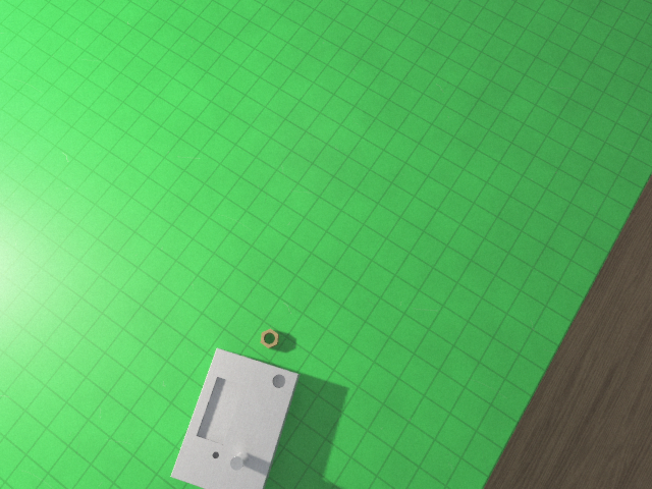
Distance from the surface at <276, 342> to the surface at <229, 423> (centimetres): 10
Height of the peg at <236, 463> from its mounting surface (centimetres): 3
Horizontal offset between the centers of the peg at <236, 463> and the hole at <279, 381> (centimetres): 8
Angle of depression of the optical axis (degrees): 74
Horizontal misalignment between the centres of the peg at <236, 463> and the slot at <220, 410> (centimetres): 5
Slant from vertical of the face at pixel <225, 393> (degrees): 90
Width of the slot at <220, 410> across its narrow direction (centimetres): 3
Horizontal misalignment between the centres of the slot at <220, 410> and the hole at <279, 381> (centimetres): 7
